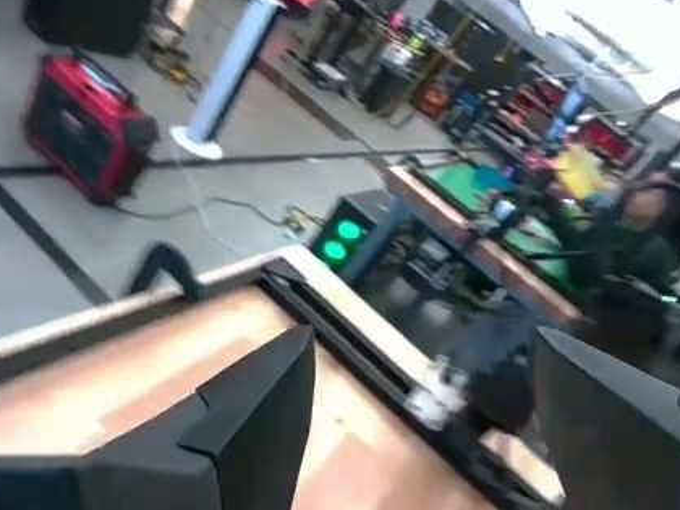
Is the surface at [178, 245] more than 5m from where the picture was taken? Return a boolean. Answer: False
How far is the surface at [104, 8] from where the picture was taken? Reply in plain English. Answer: Roughly 3.17m.
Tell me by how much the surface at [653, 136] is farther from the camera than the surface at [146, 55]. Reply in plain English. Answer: That's about 0.60m.
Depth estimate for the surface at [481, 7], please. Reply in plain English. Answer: That's 4.87m.
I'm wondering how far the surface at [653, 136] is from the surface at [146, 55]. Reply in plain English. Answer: The distance is about 4.12m.
